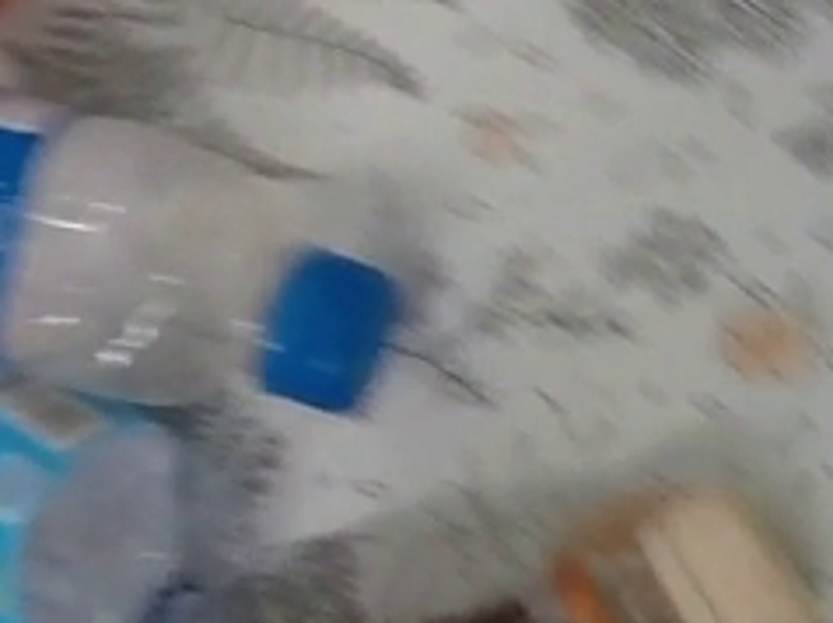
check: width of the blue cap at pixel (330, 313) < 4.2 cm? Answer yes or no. yes
